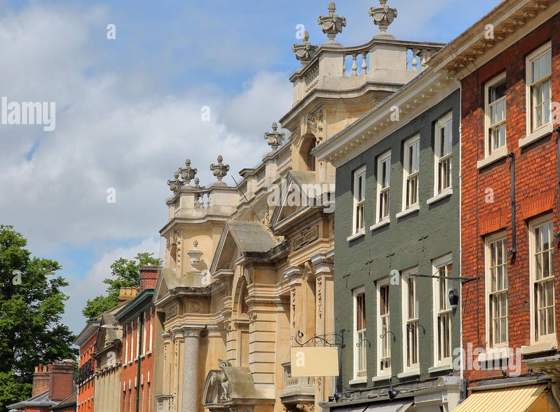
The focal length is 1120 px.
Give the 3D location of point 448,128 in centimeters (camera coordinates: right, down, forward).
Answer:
(369, -170, 2448)

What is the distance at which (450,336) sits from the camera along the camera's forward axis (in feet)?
76.6

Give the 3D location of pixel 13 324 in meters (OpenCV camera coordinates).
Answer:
(-16.90, 7.54, 71.46)

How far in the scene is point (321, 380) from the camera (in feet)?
104

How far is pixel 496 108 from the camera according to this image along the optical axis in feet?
73.4

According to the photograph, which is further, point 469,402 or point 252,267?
point 252,267

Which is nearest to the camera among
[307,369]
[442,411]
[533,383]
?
[533,383]

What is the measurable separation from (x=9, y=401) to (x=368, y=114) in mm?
48748

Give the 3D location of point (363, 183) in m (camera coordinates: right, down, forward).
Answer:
(2.18, -0.60, 29.39)

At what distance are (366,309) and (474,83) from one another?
24.5 feet

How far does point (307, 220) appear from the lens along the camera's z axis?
111 ft

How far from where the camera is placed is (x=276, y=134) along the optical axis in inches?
1697

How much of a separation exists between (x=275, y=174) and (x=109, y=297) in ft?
130

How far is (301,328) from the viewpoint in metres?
33.9

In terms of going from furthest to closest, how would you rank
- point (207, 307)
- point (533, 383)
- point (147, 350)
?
point (147, 350), point (207, 307), point (533, 383)

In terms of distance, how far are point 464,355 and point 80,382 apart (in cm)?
6002

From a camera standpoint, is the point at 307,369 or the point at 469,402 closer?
the point at 469,402

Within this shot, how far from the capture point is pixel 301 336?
109 feet

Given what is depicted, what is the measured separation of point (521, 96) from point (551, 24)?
158 cm

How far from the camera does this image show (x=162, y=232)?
181ft

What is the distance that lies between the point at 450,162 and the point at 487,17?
12.1 feet

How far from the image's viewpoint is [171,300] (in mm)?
49596

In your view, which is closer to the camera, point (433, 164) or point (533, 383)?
point (533, 383)
